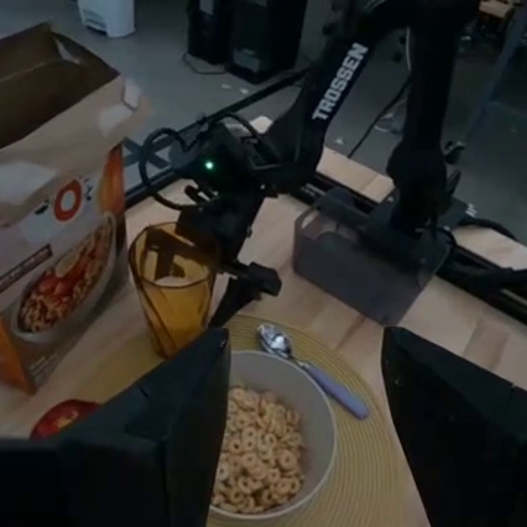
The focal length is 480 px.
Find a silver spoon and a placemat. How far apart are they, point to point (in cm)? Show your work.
Silver spoon: at (268, 330), depth: about 61.6 cm
Placemat: at (359, 499), depth: about 49.0 cm
Difference across the image: about 18.6 cm
Depth difference = 61.6 - 49.0 = 12.6 cm
Distance = sqrt(difference across the image^2 + depth difference^2) = sqrt(18.6^2 + 12.6^2) = 22.5 cm
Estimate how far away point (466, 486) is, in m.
0.07
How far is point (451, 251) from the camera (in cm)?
73.2
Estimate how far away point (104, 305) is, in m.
0.59
